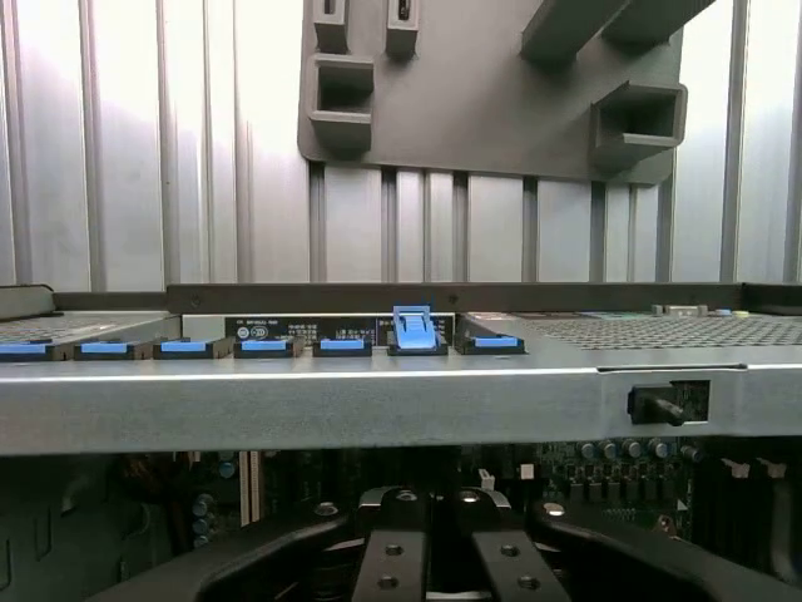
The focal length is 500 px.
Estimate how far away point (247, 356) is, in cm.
12.6
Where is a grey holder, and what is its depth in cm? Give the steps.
Position in the image: (639, 119)
Edges: (590, 127), (683, 127)
Size in pixels = 683 − 590 = 93 px
True size ≈ 4.6 cm
Distance from the camera = focal length × true size / size in pixels = 500 × 4.6 / 93 = 24.7 cm
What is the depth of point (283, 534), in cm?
9.1
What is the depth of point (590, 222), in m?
0.28
